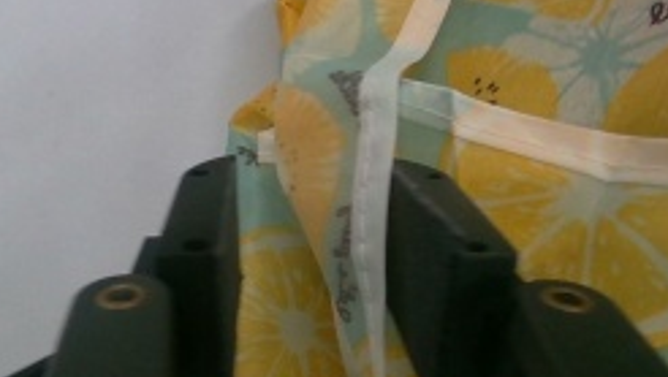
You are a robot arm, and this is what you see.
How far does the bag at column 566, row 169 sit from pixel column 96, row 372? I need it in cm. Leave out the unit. 8.6
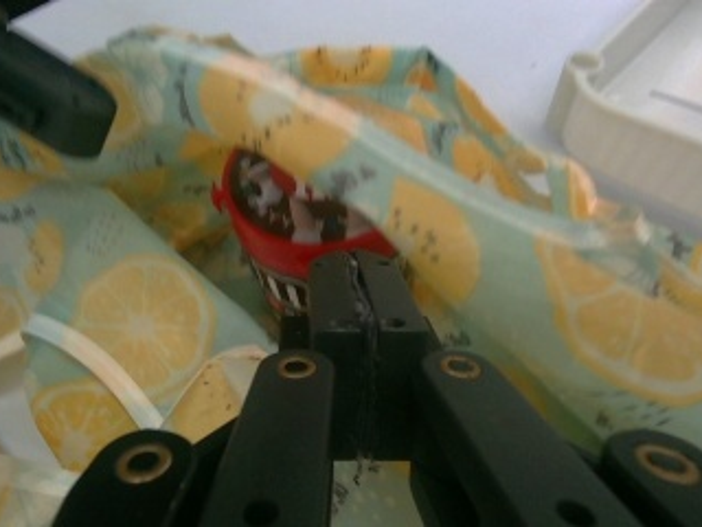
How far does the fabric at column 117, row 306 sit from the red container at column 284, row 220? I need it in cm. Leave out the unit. 7.8
